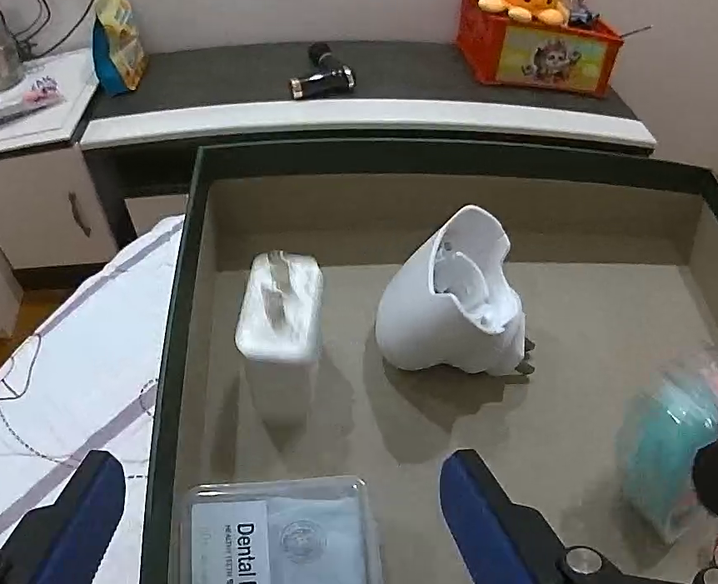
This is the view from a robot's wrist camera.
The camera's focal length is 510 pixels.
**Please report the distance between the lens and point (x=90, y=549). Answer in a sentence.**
In this image, the depth of point (x=90, y=549) is roughly 7.9 cm.

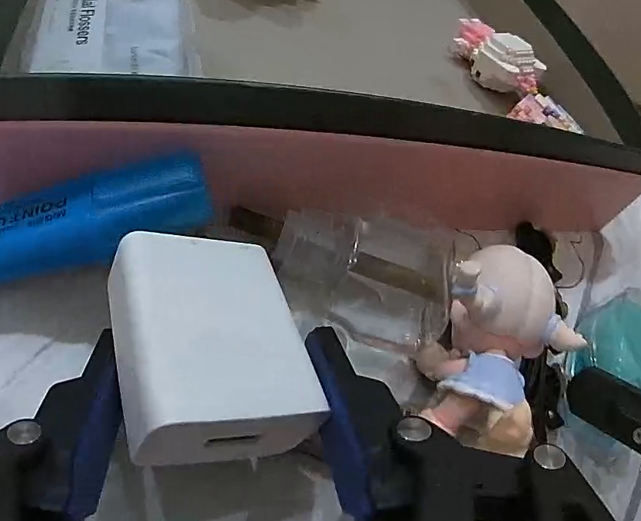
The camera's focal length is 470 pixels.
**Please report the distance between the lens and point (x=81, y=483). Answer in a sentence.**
In this image, the depth of point (x=81, y=483) is roughly 6.7 cm.

